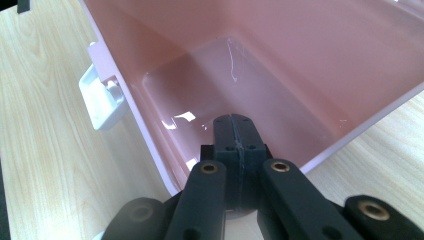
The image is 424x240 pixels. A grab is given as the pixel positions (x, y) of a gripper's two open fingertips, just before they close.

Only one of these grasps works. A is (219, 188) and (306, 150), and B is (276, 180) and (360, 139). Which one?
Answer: B

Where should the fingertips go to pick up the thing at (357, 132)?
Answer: [[305, 144], [336, 178]]

